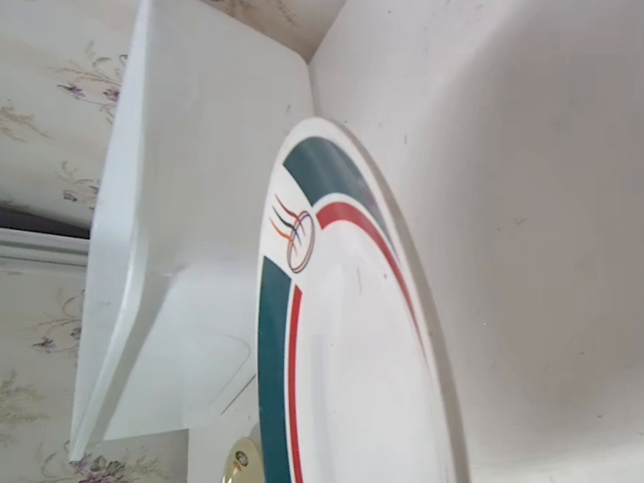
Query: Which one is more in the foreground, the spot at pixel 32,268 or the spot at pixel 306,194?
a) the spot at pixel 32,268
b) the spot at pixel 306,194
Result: b
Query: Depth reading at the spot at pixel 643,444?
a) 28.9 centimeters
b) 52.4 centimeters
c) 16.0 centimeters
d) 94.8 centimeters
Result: c
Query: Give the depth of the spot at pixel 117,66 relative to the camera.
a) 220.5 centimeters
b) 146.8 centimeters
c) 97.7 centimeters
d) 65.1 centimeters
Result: d
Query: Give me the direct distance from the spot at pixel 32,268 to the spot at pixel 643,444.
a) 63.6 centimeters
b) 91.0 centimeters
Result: b
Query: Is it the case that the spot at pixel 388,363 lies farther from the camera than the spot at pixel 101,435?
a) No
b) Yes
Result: a
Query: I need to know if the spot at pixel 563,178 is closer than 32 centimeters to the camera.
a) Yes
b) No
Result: a
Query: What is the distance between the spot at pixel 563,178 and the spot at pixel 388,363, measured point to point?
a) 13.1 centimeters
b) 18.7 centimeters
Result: a
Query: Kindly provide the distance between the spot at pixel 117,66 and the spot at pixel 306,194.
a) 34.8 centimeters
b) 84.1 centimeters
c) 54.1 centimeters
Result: c
